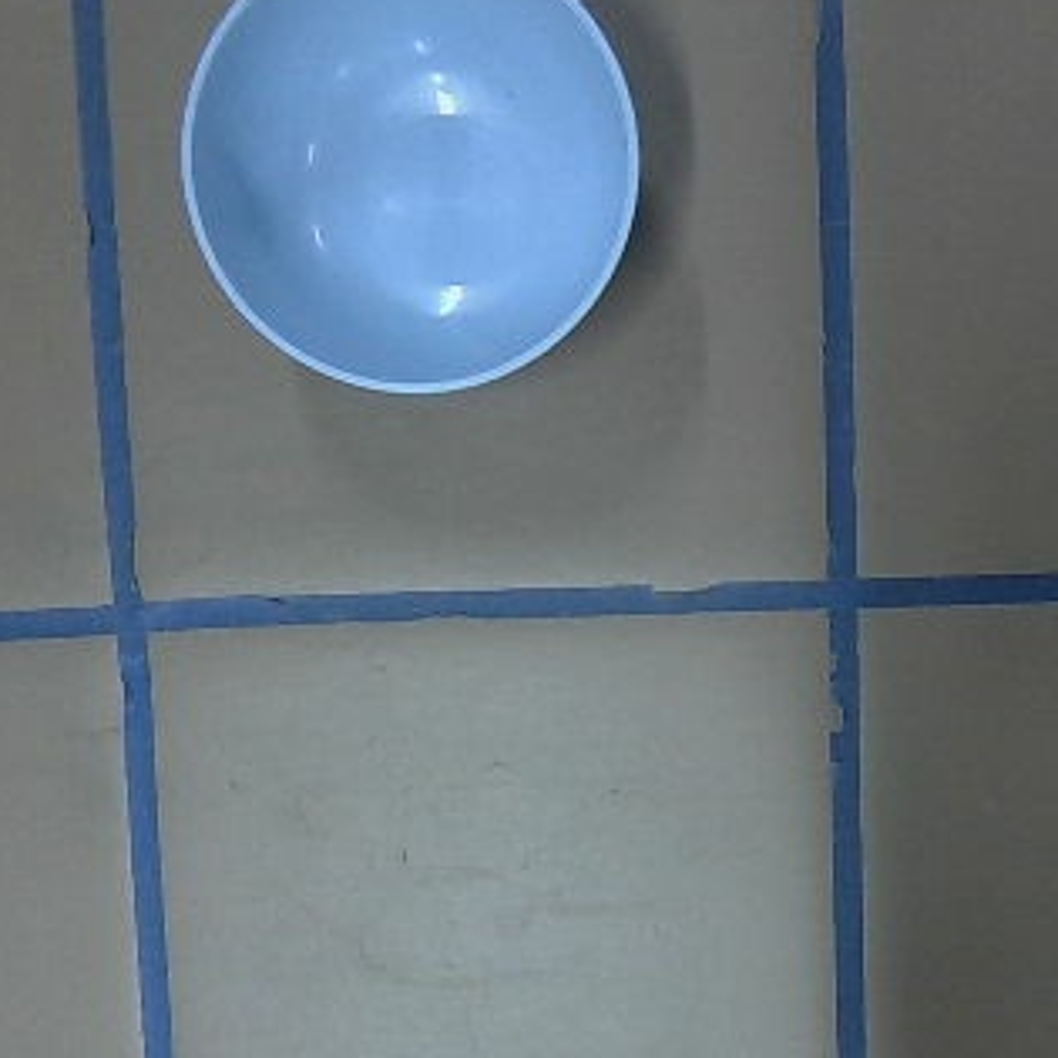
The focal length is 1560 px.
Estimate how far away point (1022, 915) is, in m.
0.538
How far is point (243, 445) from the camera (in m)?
0.523
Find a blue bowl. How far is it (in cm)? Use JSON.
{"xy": [411, 129], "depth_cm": 50.2}
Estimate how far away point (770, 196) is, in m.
0.514
